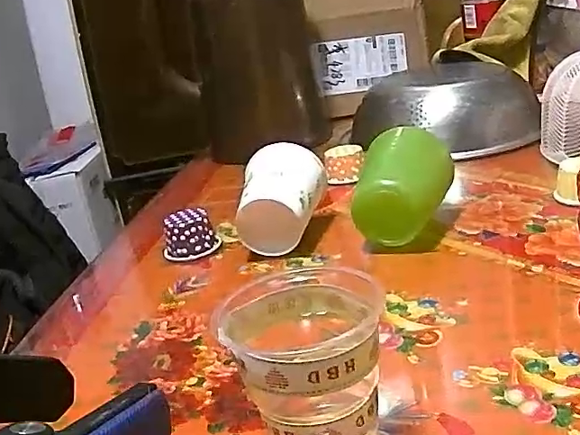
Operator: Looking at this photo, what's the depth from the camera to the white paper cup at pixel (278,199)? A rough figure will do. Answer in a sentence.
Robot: That's 479 millimeters.
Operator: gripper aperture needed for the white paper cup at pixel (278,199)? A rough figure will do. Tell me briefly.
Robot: Something like 58 millimeters.
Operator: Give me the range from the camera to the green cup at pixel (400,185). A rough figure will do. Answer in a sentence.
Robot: Its depth is about 465 millimeters.
